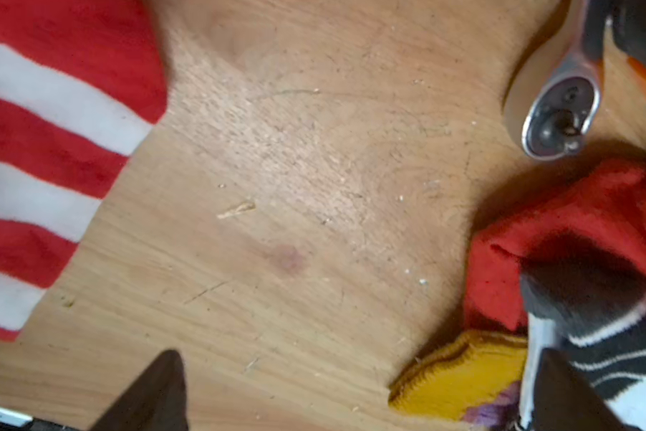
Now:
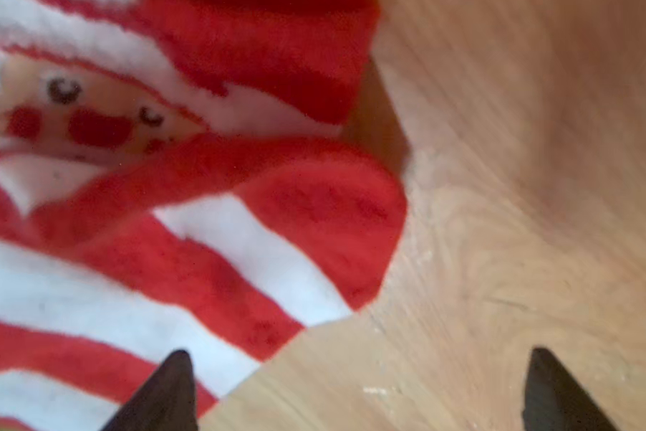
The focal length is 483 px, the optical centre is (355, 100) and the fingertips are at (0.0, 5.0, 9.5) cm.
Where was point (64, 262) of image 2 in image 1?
out of view
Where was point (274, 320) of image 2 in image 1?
[96, 158]
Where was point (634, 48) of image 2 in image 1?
out of view
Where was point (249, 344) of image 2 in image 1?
[81, 184]
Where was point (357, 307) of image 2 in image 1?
[154, 120]
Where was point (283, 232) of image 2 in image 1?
[55, 65]
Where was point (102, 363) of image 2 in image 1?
out of view
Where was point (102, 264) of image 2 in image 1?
out of view
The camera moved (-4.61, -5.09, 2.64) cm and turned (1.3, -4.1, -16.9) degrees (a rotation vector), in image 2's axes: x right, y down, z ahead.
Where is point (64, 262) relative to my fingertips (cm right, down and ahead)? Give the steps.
Match in image 1: out of view, so can't triangulate
Estimated depth ≈ 8.9 cm
Right of the camera ≈ -5.4 cm
Down from the camera ≈ 2.8 cm
Offset = (right, down, depth) - fingertips = (-5.4, 2.8, 8.9) - (0.0, 5.0, 9.5) = (-5.4, -2.2, -0.6) cm
Would closing now pinch that exact spot? no
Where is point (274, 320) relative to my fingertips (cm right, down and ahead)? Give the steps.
Match in image 1: (96, 158)
Lens distortion: small
Corrected for the turn = (96, 158) rotated by (-1.3, 4.1, 16.9) degrees = (131, 96)
Shift in y = 96 - 320 = -224 px
Pixels from centre = 96 - 100 = -4 px
Depth = (focal length * move down - pixels from centre * move ahead) / shift = (483 * (-5.09) - (-4) * 2.64) / (-224) = (-2458.47 - (-10.56)) / (-224) = -2447.91 / (-224) = 10.9 cm
Right of the camera ≈ -1.8 cm
Down from the camera ≈ 4.7 cm
Offset = (right, down, depth) - fingertips = (-1.8, 4.7, 10.9) - (0.0, 5.0, 9.5) = (-1.8, -0.3, 1.4) cm
Would closing now pinch that exact spot? maybe
